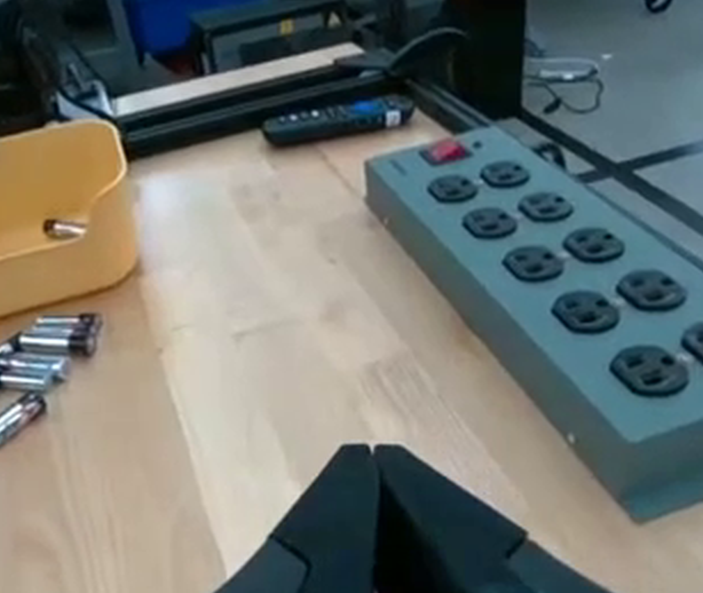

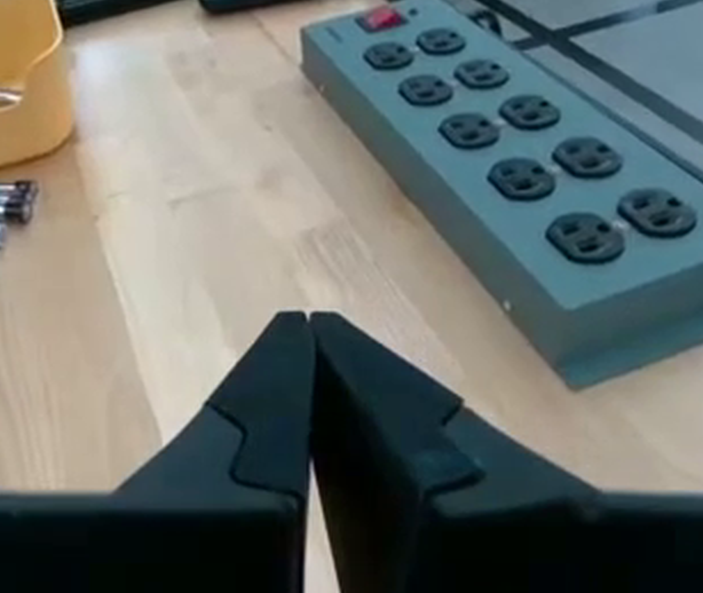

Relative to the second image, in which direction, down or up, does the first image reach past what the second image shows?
Up
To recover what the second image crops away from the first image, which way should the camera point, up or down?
Up
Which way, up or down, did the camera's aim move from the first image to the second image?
Down
